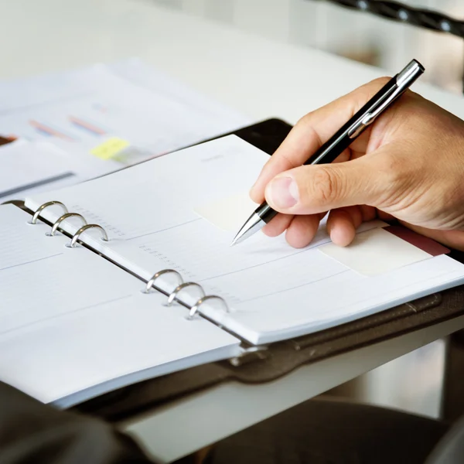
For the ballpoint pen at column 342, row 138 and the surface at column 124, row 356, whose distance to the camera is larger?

the ballpoint pen at column 342, row 138

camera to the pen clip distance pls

around 0.609 m

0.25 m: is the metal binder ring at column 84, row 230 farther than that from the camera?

yes

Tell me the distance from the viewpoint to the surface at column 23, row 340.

around 0.499 m

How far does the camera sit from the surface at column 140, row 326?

around 0.506 m

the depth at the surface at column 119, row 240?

around 0.575 m

